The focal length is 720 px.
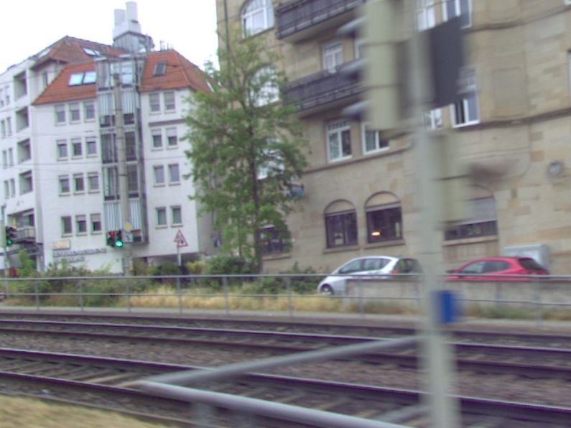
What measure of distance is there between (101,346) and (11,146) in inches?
2306

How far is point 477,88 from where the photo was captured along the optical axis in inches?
164

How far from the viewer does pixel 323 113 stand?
31144mm

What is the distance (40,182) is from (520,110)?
45.5 meters

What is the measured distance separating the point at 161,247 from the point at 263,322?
42573mm

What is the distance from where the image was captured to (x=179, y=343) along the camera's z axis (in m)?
13.7

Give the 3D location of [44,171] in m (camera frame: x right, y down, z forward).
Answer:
(-18.96, -3.23, 60.27)

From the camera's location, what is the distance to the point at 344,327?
13.9 m

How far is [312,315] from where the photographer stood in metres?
17.3

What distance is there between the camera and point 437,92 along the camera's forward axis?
14.3 ft

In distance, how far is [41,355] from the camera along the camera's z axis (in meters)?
12.6

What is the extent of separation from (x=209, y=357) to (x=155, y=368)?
5.60 feet

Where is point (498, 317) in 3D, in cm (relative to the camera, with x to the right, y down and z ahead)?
(440, 207, 1430)

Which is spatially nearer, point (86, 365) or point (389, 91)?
point (389, 91)

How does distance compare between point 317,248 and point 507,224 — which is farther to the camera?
point 317,248

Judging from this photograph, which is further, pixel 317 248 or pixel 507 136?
pixel 317 248

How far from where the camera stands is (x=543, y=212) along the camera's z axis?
23.4m

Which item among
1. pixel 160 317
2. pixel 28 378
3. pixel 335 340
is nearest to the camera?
pixel 28 378

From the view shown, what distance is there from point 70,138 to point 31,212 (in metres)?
9.74

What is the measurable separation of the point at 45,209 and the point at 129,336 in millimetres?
46129

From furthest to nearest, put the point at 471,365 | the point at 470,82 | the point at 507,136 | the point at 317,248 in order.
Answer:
1. the point at 317,248
2. the point at 507,136
3. the point at 471,365
4. the point at 470,82

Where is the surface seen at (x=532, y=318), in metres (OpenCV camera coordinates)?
(4.94, 2.02, 13.77)

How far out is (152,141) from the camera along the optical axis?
58.3m
